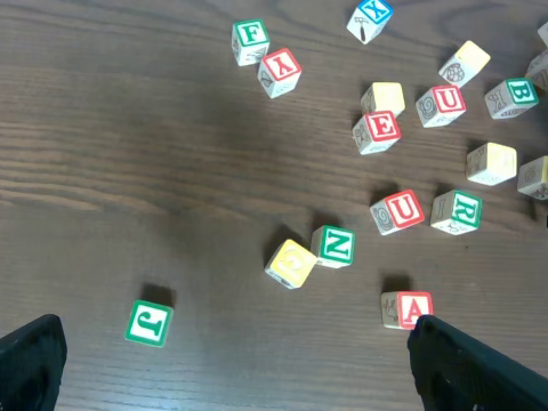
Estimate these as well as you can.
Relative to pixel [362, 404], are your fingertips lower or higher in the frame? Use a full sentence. The fingertips are higher in the frame.
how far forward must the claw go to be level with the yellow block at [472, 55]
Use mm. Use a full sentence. The remaining forward travel before the fingers are even with the yellow block at [472, 55] is 345 mm.
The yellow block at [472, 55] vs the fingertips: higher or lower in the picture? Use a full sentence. In the picture, the yellow block at [472, 55] appears higher than the fingertips.
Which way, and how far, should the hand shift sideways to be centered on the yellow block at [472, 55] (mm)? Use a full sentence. The lateral shift required before the jaws line up with the yellow block at [472, 55] is 248 mm to the right.
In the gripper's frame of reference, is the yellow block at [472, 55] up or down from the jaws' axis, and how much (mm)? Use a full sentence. Relative to where the jaws point in the wrist view, the yellow block at [472, 55] is 45 mm up.
